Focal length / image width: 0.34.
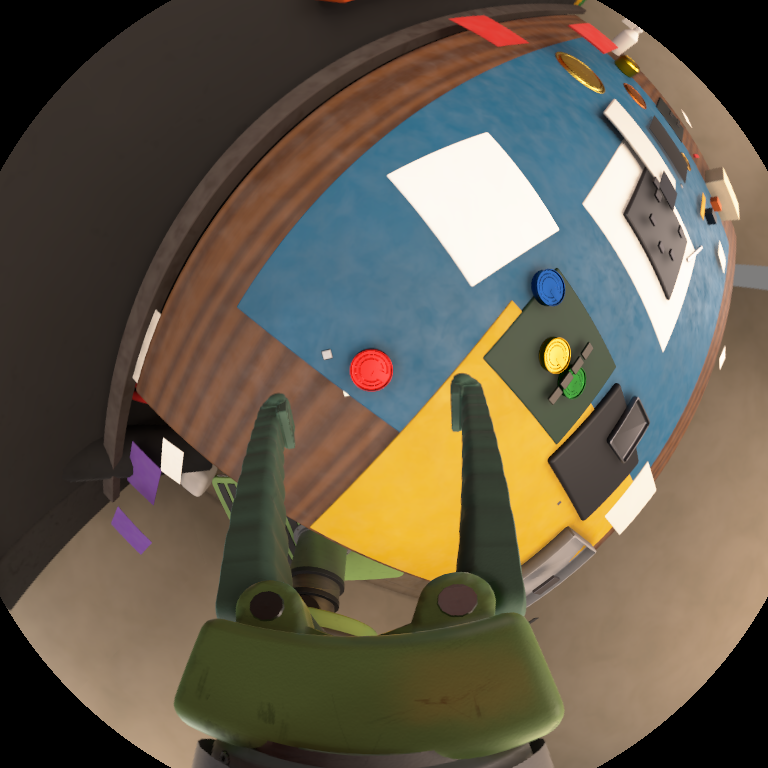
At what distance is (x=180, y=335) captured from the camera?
14.39 inches

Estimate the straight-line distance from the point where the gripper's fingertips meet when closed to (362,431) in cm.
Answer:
20.0

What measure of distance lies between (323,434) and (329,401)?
0.194ft

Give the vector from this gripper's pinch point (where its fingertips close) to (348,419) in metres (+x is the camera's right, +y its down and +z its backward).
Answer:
(-0.045, 0.038, -0.184)

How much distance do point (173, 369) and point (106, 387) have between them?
14.43 inches

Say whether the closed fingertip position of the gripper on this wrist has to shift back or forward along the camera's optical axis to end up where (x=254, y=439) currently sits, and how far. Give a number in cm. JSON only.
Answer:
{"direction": "back", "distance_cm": 8.4}

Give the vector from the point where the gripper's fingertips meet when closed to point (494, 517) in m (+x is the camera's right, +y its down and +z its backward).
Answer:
(0.047, 0.024, 0.160)

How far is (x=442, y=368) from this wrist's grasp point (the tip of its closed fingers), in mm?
196

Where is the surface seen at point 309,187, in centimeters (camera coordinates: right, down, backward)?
(-11.5, -30.2, -31.7)

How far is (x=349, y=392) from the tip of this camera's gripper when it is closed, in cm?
17.2

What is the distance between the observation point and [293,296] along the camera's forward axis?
35.8cm

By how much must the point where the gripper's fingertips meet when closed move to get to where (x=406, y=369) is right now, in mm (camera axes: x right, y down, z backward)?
(45, -40, -161)

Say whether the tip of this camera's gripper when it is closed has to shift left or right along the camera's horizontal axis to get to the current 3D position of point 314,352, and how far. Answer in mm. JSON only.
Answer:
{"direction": "left", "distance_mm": 91}

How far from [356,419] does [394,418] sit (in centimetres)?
6.0

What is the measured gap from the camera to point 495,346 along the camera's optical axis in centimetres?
38.5

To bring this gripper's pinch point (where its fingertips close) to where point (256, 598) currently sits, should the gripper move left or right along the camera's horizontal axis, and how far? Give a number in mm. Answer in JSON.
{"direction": "left", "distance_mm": 20}

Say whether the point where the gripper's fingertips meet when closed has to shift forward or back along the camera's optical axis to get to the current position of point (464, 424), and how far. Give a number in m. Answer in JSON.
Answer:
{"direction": "back", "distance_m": 0.086}

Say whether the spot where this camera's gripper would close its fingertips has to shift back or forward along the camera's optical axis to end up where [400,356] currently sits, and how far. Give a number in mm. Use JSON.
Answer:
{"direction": "forward", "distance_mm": 156}

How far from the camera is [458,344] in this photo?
38.7 centimetres

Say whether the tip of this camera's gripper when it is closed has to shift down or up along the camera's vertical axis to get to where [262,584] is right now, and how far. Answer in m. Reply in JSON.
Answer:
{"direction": "down", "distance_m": 0.034}
